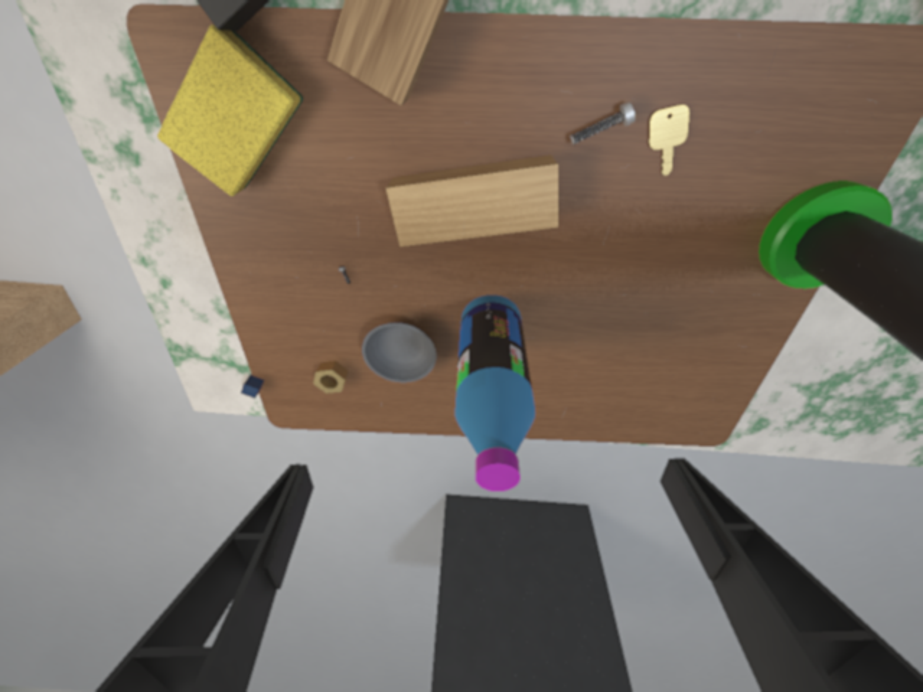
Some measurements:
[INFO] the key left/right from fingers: right: 16cm
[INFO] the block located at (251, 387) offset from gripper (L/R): left: 24cm
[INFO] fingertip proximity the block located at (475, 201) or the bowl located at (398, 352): the block
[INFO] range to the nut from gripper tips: 38cm
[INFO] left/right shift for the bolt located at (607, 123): right: 11cm
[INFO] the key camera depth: 32cm
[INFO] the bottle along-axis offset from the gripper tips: 15cm
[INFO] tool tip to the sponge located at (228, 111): 32cm
